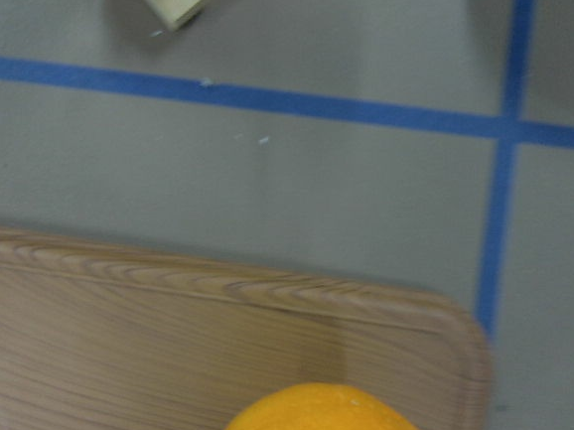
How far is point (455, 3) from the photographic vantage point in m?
0.211

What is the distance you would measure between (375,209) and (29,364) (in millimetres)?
159

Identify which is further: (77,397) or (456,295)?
(456,295)

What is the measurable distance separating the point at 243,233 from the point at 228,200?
1.6 centimetres

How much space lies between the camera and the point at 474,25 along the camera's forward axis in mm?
211

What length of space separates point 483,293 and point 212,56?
0.162m

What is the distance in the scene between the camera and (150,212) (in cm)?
20.4

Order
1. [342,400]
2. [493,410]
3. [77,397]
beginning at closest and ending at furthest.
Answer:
[342,400] < [77,397] < [493,410]

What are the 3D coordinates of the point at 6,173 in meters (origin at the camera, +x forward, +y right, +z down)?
(0.203, -0.124, -0.018)

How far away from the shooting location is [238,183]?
20.6 centimetres

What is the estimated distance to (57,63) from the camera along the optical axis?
205mm

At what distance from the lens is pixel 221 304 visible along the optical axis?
0.189 meters

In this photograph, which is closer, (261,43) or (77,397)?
(77,397)

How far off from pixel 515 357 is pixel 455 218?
6.8 cm

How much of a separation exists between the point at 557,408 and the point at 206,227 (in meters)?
0.178

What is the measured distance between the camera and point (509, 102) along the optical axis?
0.691 ft

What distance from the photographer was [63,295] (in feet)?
0.613

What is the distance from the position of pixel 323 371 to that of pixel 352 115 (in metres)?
0.112

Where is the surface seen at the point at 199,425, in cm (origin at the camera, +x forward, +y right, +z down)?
(18.6, -3.6, 8.6)

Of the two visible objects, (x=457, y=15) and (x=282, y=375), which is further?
(x=457, y=15)

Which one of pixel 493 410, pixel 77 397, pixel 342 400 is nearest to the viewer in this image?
pixel 342 400

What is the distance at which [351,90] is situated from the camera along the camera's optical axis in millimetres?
209

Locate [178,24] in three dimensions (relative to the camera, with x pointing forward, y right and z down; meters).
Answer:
(0.196, -0.046, -0.081)
